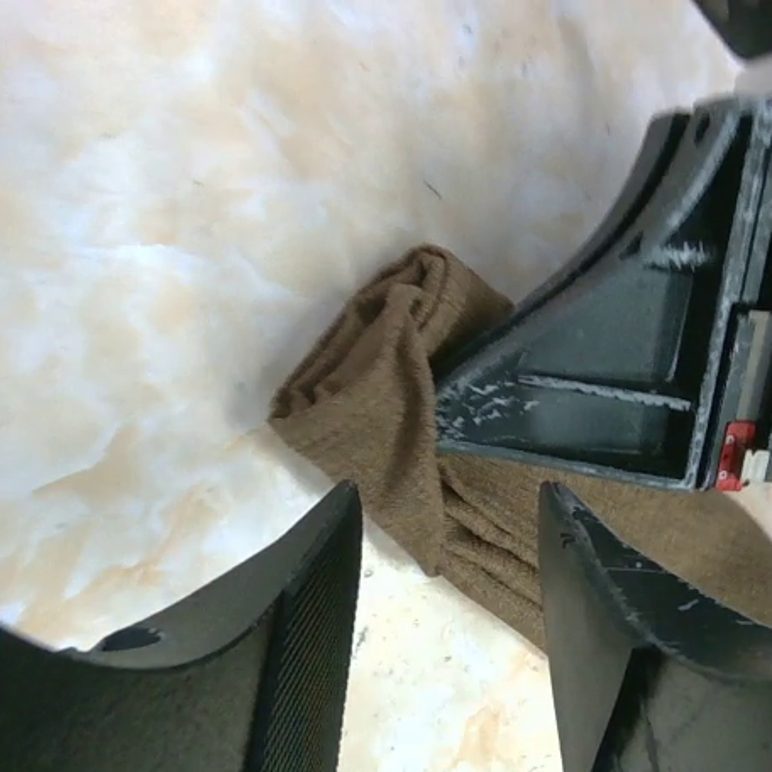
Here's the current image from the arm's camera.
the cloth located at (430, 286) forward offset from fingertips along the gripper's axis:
8 cm
